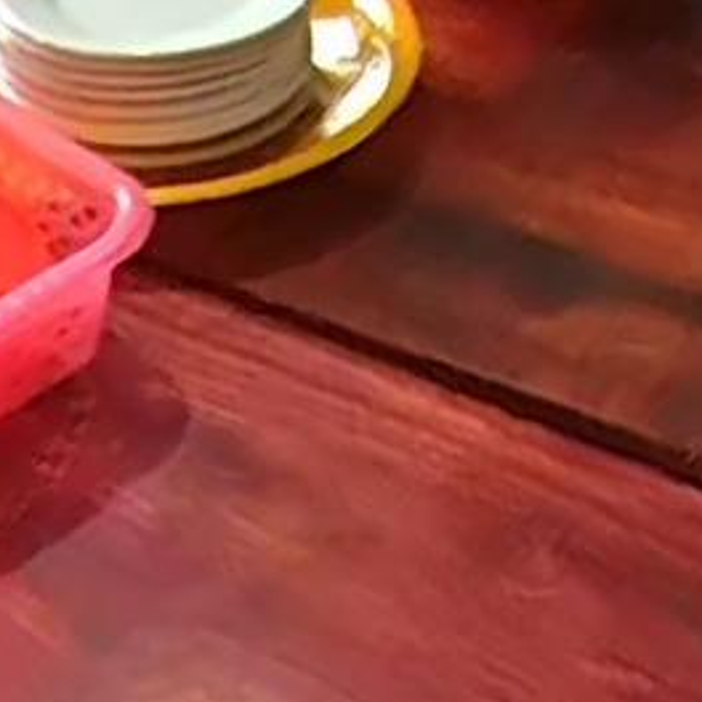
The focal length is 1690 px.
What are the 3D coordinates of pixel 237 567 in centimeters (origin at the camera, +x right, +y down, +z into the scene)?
(-4.0, 7.6, 59.5)

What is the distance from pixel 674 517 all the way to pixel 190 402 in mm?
188

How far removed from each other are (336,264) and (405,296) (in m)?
0.038

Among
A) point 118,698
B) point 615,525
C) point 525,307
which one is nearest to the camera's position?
point 118,698

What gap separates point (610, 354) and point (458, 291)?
0.226 feet

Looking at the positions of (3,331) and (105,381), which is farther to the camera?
(105,381)

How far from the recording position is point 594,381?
0.656 metres

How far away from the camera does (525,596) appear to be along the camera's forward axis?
0.590 meters

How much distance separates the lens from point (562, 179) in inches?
29.89

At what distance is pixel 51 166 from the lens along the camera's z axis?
2.193 feet

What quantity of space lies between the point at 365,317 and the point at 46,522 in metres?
0.161

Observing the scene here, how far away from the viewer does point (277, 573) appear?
23.37 inches

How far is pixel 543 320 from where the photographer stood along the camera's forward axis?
68.0 cm

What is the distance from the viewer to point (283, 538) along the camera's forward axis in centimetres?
60.6

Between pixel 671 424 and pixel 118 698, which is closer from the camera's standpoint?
pixel 118 698

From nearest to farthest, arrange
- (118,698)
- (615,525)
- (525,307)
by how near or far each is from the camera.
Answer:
(118,698) < (615,525) < (525,307)

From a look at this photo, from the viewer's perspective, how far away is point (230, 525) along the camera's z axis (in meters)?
0.610

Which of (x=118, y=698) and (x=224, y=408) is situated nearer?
(x=118, y=698)

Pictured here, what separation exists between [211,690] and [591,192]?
1.010 feet

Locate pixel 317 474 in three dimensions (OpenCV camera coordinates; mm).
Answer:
(-12, 46, 629)

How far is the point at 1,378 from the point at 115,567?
0.082 meters

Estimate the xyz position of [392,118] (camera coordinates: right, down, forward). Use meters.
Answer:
(0.019, -0.107, 0.772)

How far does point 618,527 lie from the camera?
2.006 ft
